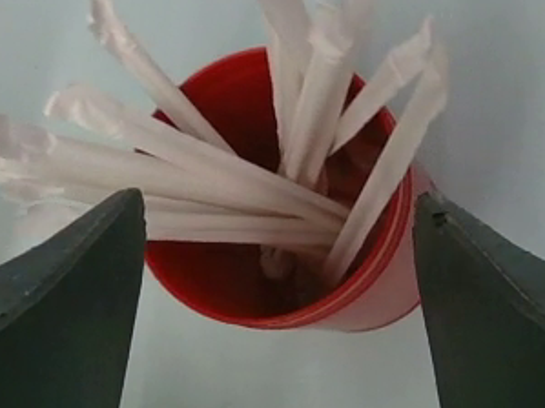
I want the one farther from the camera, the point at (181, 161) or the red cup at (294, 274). red cup at (294, 274)
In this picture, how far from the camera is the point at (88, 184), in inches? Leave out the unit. 10.0
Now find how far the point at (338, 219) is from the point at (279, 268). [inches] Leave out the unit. 3.2
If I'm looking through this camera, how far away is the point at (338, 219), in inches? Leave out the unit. 12.5
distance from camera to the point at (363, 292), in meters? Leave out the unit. 0.259
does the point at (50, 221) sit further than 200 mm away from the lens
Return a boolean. true
